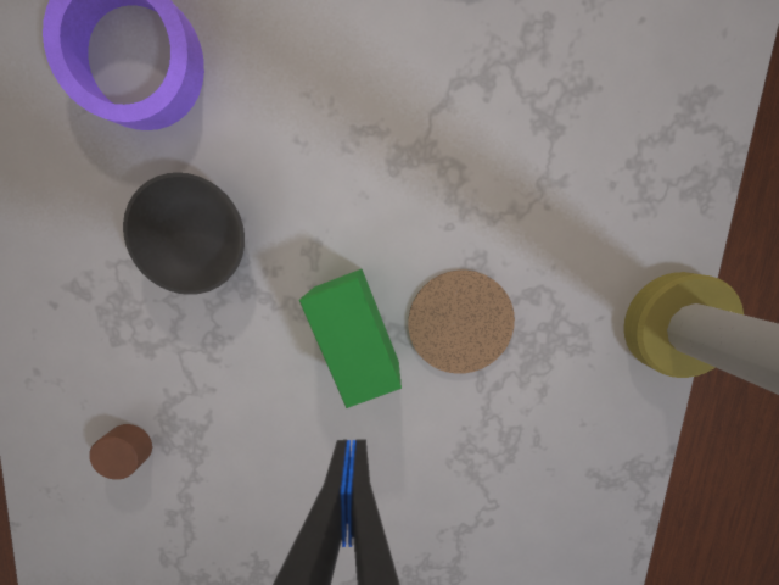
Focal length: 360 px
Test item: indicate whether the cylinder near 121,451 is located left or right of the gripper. Left
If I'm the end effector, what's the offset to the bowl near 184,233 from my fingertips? 14.6 cm to the left, 9.3 cm up, 16.8 cm forward
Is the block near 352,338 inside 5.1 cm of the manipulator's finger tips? No
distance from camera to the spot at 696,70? 28.0 cm
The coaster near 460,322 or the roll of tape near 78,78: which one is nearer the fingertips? The coaster
